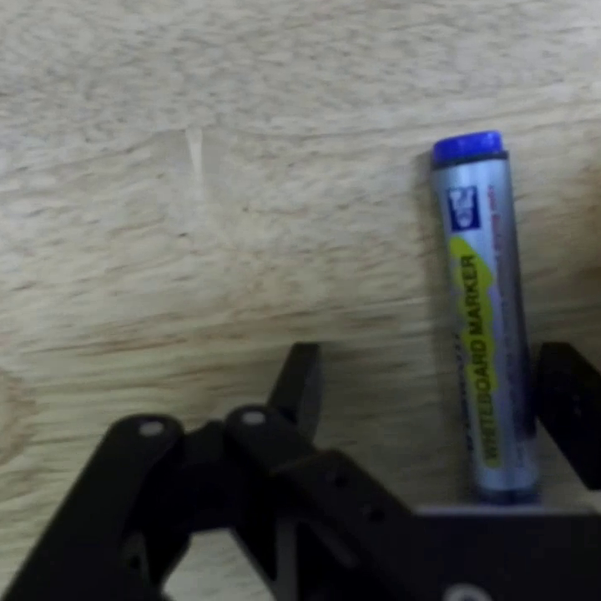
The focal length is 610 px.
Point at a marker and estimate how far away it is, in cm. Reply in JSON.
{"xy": [471, 159], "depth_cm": 14.3}
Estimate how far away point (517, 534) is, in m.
0.092
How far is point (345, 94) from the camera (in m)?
0.157
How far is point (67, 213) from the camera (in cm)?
15.6
